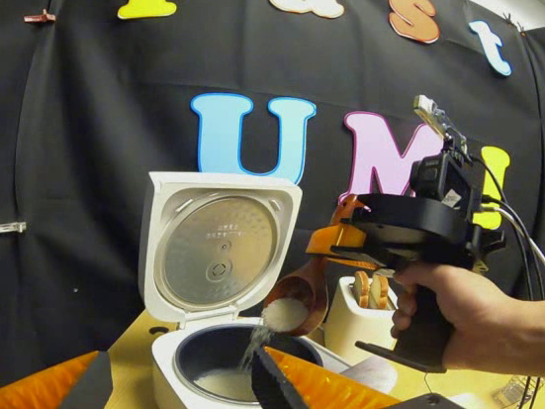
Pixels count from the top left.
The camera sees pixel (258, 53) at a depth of 31.4 inches.
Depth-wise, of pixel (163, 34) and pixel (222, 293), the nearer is pixel (222, 293).
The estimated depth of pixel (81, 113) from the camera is 28.7 inches.
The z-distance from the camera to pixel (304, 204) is 33.3 inches.
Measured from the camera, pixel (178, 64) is 30.3 inches away.
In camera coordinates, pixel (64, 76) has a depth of 27.9 inches.
